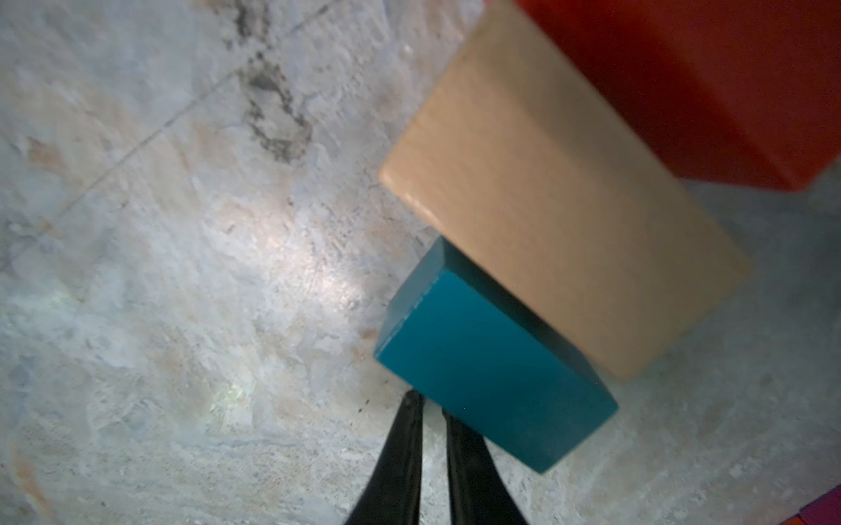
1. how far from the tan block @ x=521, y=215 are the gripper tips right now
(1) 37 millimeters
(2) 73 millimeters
(2) 73 millimeters
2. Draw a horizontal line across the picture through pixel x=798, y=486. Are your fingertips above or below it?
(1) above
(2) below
(1) above
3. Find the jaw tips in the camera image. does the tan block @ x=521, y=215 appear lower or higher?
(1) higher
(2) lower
(1) higher
